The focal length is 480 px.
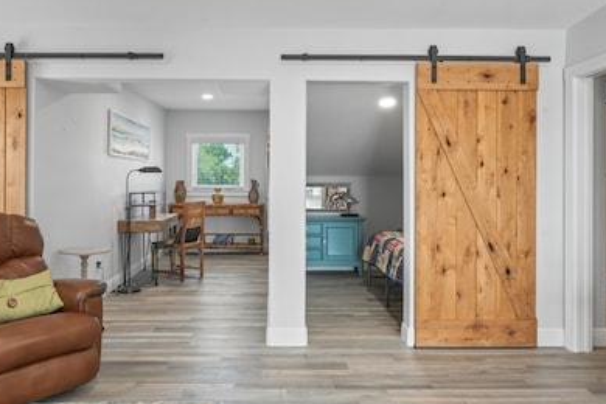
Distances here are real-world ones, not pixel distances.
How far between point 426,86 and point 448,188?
0.82m

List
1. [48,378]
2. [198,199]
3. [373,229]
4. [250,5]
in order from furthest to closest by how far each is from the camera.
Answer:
[198,199]
[373,229]
[250,5]
[48,378]

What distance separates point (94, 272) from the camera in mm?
5046

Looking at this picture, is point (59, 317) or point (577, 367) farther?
point (577, 367)

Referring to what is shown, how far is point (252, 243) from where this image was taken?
8213 millimetres

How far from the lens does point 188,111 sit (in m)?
8.22

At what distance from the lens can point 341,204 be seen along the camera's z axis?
6759 millimetres

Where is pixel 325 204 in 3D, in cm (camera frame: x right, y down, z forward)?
(30, 3, 677)

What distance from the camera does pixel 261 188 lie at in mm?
8366

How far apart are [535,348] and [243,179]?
5564 millimetres

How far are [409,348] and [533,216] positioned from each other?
1.42 metres

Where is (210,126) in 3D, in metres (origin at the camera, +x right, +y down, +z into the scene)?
(-1.64, -1.33, 8.29)

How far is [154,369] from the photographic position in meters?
3.22

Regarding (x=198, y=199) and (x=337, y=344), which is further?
(x=198, y=199)

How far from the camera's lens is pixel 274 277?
3.82 metres

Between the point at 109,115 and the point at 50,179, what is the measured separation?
1.63 metres

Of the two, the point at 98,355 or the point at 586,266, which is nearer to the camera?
the point at 98,355

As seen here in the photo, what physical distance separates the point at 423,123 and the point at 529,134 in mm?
831

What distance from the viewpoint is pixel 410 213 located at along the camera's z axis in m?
3.86

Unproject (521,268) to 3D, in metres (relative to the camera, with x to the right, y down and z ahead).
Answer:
(1.69, 0.51, 3.86)

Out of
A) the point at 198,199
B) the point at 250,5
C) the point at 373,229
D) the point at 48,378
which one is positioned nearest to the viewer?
the point at 48,378

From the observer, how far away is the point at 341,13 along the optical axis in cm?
340

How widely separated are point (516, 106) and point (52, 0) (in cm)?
349
